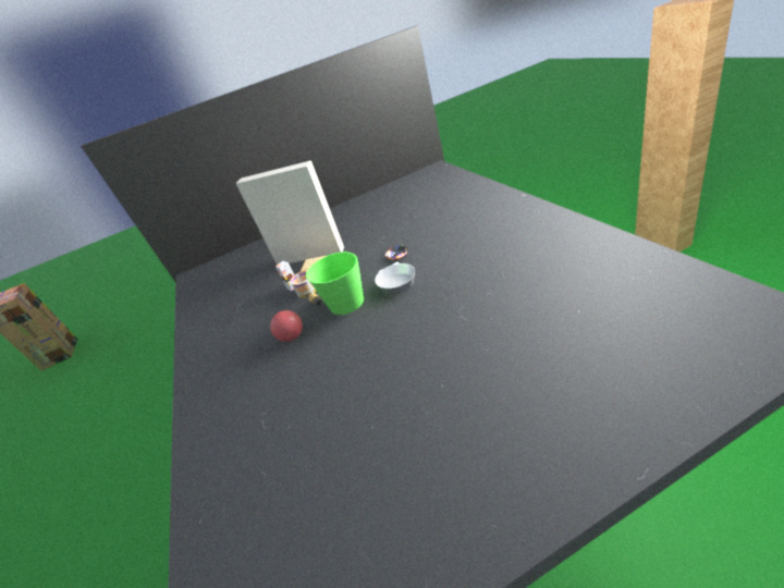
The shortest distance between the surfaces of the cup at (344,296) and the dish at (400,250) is 110 mm.
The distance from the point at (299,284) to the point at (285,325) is 143 mm.
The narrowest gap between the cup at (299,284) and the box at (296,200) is 113 mm.
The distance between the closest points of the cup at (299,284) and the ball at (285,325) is 95 mm.
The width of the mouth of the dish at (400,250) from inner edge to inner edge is 46 mm.
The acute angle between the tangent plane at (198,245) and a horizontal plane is 90 degrees.
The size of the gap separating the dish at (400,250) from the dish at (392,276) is 44 mm.
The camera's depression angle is 35 degrees.
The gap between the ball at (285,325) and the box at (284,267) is 136 mm.
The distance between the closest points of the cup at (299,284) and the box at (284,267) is 13 mm.
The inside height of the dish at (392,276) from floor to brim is 19 mm.
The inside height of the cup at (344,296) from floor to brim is 86 mm.
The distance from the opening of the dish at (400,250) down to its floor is 8 mm.
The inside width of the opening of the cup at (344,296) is 96 mm.
